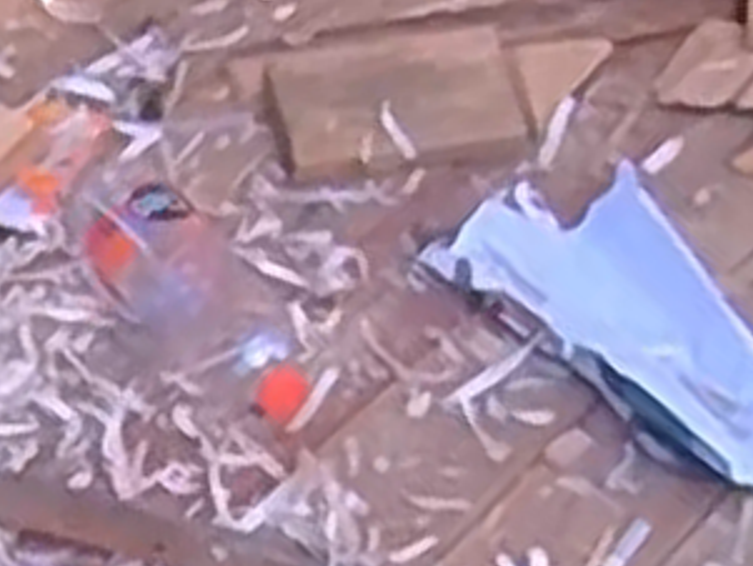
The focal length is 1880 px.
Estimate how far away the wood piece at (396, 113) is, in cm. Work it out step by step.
Edges: (269, 119), (519, 87)
Physical size ≈ 15.9 cm
Size in pixels = √((519 - 269)² + (119 - 87)²) = 252 px
Depth = focal length · physical size / size in pixels = 1880 · 15.9 / 252 = 118.6 cm
